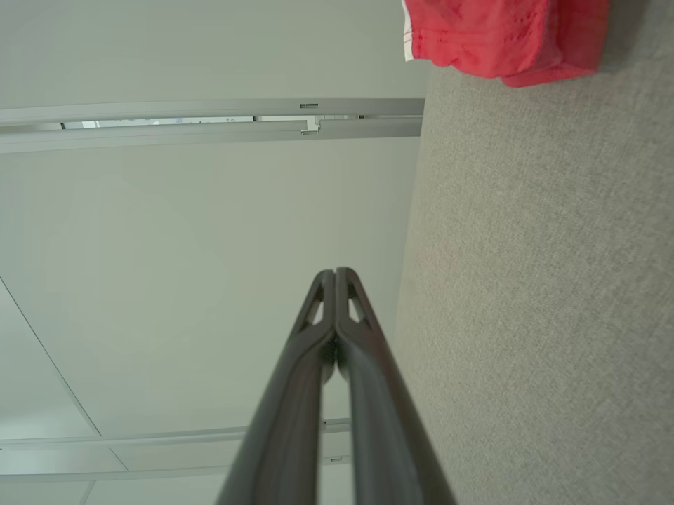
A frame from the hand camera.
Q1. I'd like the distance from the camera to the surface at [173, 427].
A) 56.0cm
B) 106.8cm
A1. B

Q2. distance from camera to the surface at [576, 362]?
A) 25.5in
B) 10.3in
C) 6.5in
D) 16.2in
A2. C

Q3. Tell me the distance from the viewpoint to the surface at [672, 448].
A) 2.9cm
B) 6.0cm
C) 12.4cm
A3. C

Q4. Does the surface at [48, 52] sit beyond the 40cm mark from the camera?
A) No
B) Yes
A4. B

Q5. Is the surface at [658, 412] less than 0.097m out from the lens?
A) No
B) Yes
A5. A

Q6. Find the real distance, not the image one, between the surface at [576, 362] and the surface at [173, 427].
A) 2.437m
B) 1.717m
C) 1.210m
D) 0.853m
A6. C

